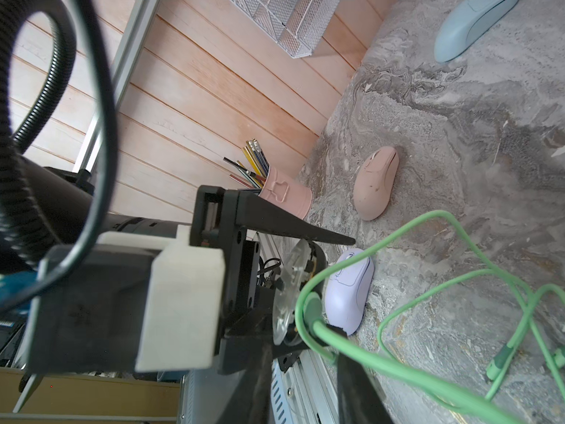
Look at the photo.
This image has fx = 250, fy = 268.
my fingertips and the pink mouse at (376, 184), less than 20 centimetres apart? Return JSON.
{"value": false}

